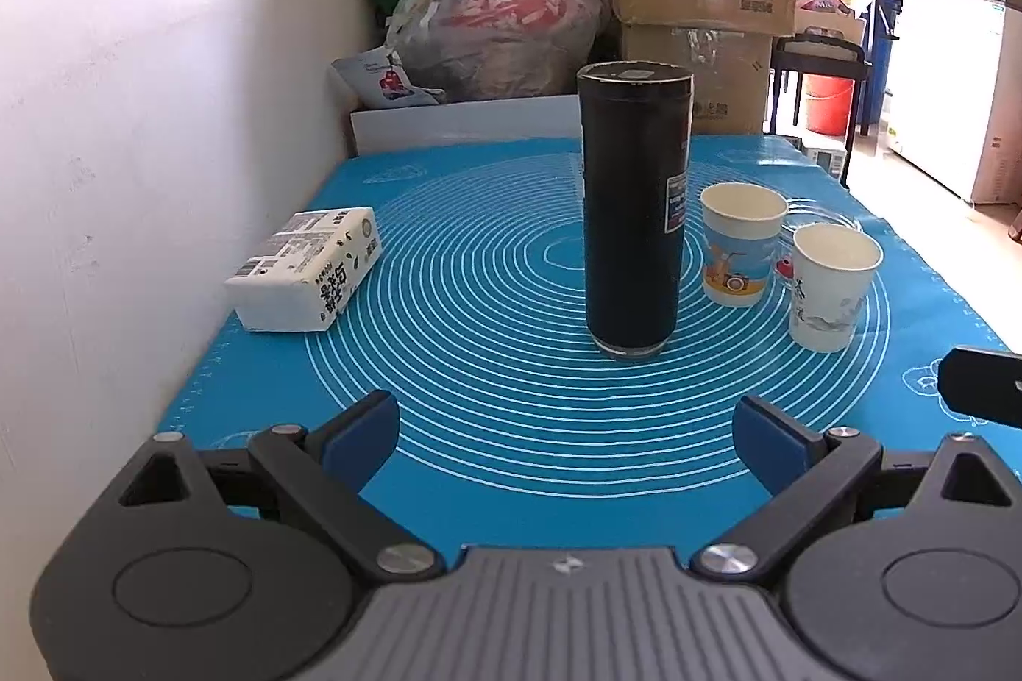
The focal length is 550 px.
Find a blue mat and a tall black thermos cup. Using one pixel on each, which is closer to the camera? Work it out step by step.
Blue mat: at (496, 376), depth ≈ 35.7 cm
Tall black thermos cup: at (633, 215), depth ≈ 30.9 cm
Comparison: 30.9 < 35.7
Closer: tall black thermos cup
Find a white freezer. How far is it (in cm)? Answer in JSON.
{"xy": [959, 82], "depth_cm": 157.6}
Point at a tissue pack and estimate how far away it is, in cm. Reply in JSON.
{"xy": [304, 270], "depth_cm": 37.4}
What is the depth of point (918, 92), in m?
1.864
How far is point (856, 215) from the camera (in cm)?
55.8
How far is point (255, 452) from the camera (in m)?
0.080
